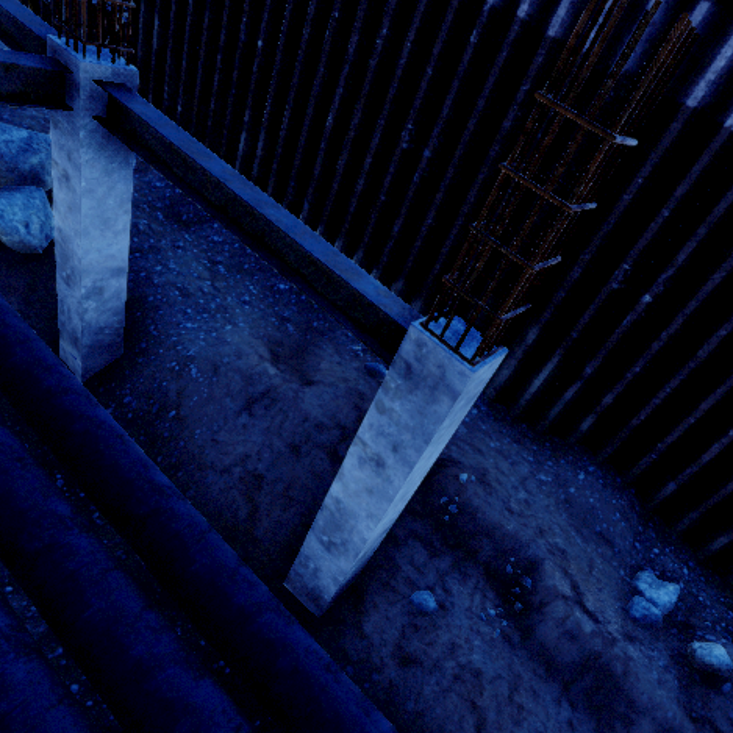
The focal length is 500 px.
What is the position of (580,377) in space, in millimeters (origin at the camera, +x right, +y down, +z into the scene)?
(3311, 177, 7477)

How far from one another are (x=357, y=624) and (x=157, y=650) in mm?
2427

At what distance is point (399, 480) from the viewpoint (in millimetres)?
4285

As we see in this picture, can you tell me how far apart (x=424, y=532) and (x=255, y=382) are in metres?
3.40

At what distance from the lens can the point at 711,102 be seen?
5743 millimetres

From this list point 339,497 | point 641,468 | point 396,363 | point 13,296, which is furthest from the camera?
point 13,296

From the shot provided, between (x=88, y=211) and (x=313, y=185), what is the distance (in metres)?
4.38

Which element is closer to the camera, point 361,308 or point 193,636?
point 361,308

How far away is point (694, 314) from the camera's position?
634 cm

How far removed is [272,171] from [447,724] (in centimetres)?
961

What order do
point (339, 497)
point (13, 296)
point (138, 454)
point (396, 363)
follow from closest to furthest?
point (396, 363), point (339, 497), point (138, 454), point (13, 296)

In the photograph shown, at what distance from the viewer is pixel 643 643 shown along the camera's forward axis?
571 centimetres

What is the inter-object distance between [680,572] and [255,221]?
7.24m

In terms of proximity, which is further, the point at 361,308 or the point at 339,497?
the point at 339,497

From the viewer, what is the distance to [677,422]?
22.3 ft

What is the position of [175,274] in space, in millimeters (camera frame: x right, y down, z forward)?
(-3335, -1602, 9255)

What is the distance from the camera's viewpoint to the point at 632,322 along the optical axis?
6.81 meters

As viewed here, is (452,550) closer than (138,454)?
No

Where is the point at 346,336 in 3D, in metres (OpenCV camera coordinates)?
(-0.33, -0.51, 9.13)

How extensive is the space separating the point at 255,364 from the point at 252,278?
96.4 inches

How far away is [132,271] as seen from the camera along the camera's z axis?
9167mm

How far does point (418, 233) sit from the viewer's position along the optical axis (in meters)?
8.62

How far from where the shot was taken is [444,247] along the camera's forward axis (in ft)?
27.3
